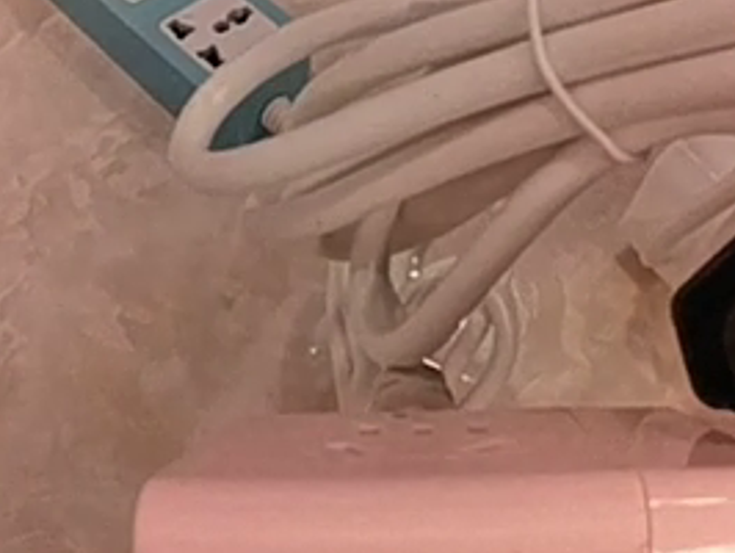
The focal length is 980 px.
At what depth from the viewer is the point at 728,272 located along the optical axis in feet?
0.334

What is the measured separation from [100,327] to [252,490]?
25.5 centimetres

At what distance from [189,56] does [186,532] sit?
29.1 cm

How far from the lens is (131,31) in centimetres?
35.3

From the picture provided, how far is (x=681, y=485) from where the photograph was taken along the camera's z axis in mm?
77

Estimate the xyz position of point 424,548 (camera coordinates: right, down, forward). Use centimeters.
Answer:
(0.4, 2.2, 7.6)

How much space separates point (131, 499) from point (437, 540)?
237 mm

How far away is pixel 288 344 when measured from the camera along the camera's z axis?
326 millimetres

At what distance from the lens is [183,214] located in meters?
0.348

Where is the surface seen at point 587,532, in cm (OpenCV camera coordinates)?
(1.7, 2.1, 7.6)

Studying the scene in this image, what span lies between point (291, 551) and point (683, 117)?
0.207 feet

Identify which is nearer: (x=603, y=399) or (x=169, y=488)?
(x=169, y=488)

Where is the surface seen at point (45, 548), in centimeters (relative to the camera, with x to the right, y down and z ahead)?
(-10.0, 8.3, 28.3)

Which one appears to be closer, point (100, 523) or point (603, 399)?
point (100, 523)

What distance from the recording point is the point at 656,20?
0.098m

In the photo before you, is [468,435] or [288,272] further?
[288,272]

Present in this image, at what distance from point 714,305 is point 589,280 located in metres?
0.252

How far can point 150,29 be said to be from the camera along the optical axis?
351 mm

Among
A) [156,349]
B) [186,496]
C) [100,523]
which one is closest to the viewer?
[186,496]

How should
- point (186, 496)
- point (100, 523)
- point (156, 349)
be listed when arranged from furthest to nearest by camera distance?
point (156, 349) → point (100, 523) → point (186, 496)

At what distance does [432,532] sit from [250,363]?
24.9cm

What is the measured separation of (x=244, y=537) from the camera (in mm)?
77

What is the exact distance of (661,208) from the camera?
342mm
